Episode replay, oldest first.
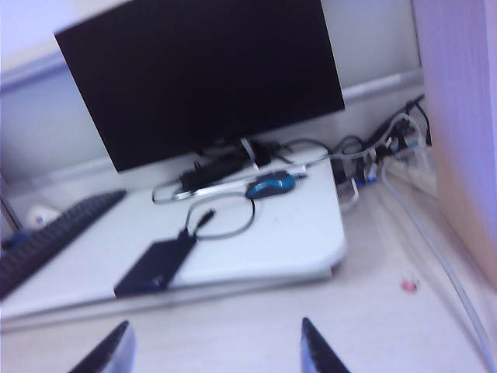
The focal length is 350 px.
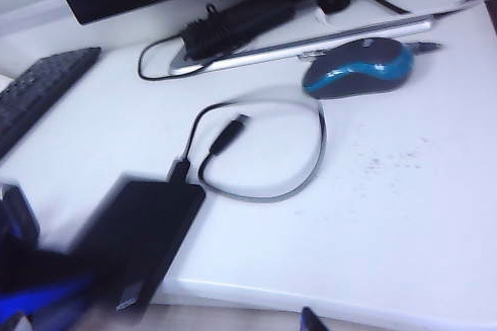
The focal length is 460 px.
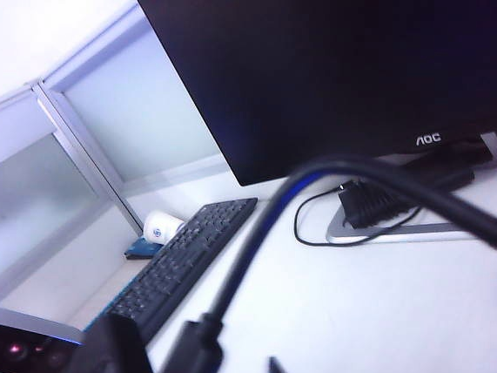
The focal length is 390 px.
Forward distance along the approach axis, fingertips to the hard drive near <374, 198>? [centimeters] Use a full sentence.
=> For the fingertips to be even with the hard drive near <374, 198>, the arm must advance 36.5cm.
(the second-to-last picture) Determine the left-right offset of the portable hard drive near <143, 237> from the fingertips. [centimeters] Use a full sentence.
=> The sideways correction needed to align the end effector with the portable hard drive near <143, 237> is 4.7cm to the left.
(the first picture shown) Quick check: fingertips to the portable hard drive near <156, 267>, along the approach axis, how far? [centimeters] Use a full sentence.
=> The portable hard drive near <156, 267> lies ahead of the gripper tips, along the gripper axis, by 30.5cm.
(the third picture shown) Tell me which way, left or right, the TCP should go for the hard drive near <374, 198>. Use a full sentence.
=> To bring the tool in line with the hard drive near <374, 198>, nudge it right.
